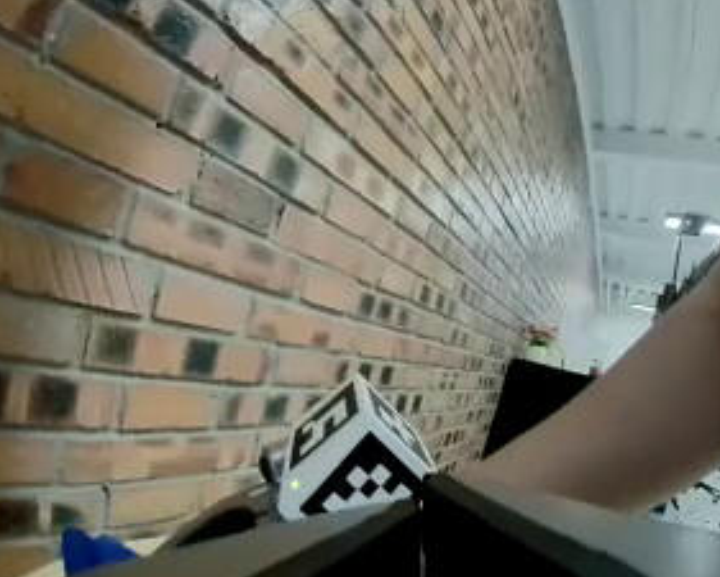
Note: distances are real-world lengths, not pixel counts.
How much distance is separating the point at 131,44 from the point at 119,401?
0.341m

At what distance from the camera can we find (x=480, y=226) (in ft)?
3.326

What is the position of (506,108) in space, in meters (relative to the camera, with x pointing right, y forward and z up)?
(0.410, 1.008, 0.527)

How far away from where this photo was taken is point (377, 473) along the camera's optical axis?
18.3 centimetres

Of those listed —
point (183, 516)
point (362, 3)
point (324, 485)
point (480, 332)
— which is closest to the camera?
point (324, 485)

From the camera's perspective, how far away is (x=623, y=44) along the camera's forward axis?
5.893 feet

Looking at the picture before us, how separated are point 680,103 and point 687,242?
1.914 m

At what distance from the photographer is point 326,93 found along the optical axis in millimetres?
502

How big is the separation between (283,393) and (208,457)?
13.5 cm

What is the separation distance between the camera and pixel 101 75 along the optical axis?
29.5 centimetres

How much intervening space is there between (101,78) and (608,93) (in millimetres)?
3077

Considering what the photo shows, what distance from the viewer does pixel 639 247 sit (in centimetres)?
379.2

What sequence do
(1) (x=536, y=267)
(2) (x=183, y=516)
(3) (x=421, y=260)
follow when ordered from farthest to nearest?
1. (1) (x=536, y=267)
2. (3) (x=421, y=260)
3. (2) (x=183, y=516)

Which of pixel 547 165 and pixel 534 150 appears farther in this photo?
pixel 547 165

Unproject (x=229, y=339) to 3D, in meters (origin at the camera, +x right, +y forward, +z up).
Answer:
(-0.159, 0.465, -0.061)

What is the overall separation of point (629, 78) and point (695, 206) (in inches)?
79.70

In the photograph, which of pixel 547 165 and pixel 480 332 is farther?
pixel 547 165

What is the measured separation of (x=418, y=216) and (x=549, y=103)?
1.080m

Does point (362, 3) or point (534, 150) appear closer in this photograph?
point (362, 3)

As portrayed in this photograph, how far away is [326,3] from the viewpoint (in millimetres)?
458

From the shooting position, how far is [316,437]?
0.206m

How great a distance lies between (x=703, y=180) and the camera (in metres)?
2.610

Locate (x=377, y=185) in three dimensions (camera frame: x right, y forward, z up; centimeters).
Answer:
(2.7, 62.9, 17.0)
